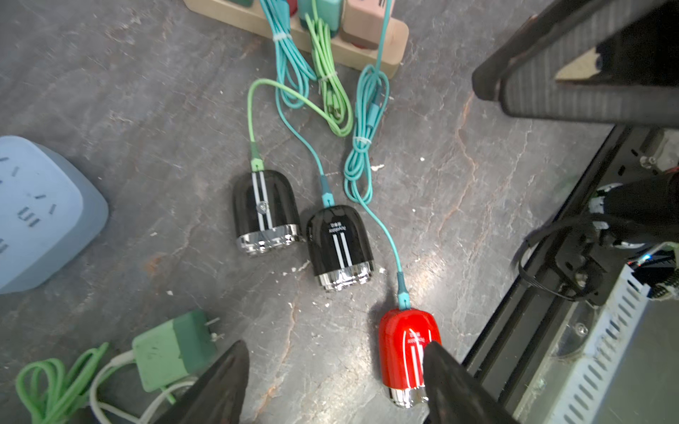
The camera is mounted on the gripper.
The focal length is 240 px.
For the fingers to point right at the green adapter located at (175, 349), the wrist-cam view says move down.
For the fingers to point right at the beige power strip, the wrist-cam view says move up.
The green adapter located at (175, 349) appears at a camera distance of 7.1 inches.
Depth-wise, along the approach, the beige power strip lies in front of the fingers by 10.0 inches.
